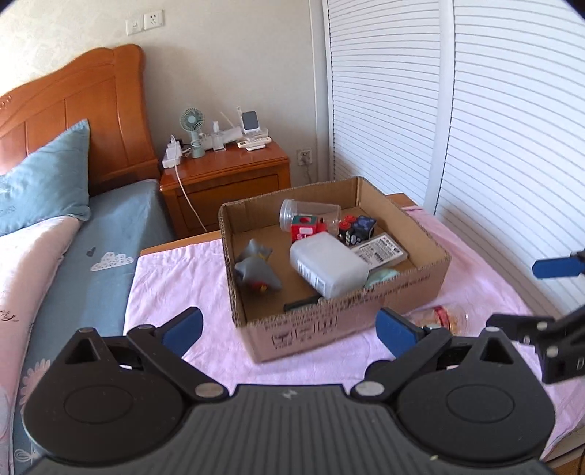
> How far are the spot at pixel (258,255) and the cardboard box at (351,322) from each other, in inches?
5.6 in
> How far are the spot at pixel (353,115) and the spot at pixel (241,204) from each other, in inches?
34.0 in
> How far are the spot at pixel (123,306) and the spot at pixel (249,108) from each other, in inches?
41.2 in
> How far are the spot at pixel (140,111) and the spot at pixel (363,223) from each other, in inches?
37.6 in
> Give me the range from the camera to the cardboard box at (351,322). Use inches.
11.1 in
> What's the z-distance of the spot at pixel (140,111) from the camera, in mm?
851 mm
